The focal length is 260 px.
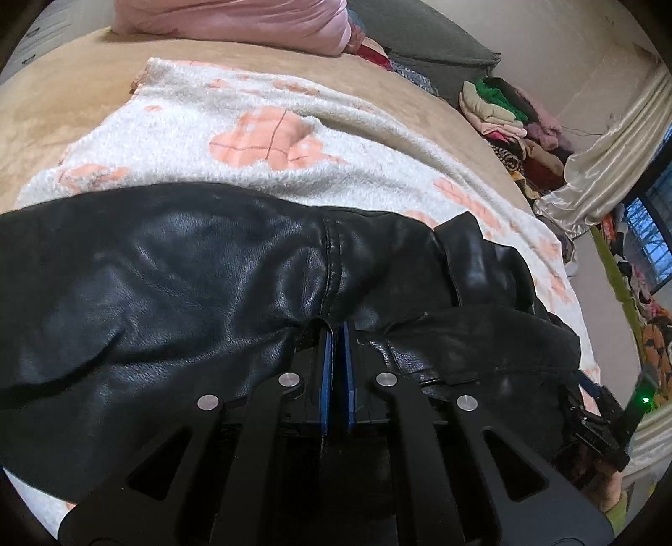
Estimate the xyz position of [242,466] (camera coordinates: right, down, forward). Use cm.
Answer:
(-2.1, 4.5, 4.2)

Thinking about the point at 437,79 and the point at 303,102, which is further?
the point at 437,79

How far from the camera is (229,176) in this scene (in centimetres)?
16.2

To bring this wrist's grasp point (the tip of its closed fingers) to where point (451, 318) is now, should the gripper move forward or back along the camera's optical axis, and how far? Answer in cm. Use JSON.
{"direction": "forward", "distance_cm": 4.2}

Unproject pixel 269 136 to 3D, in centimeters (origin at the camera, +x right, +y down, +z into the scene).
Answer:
(-5.9, -11.7, 20.4)

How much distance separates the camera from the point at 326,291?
0.123 meters

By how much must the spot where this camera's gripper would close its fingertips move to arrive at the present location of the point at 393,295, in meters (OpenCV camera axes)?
(0.037, -0.017, 0.033)

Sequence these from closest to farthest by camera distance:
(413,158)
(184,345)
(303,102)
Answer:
(184,345) < (303,102) < (413,158)

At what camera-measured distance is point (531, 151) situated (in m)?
1.156

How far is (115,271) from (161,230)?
32 mm

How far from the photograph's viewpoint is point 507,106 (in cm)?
107.6

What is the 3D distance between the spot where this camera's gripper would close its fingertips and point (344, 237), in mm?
55

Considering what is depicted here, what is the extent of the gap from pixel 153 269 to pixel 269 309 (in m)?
0.058

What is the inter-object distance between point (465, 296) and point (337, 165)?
0.162 metres

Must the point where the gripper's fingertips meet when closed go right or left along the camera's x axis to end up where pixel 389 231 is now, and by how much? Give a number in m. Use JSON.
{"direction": "right", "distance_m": 0.038}

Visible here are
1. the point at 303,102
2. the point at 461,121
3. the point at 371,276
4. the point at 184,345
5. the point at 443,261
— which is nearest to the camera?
the point at 184,345

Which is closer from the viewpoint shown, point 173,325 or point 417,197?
point 173,325

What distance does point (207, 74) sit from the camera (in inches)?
9.74

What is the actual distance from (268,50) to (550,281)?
0.875m

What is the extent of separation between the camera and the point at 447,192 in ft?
1.142

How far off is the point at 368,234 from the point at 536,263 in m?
0.463

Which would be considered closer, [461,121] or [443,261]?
[443,261]

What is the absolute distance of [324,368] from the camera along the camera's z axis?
86 mm

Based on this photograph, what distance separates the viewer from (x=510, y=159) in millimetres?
1196

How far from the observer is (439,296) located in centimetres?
18.9

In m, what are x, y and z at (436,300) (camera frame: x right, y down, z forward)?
(0.077, 0.025, 0.185)

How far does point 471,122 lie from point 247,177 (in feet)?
5.455
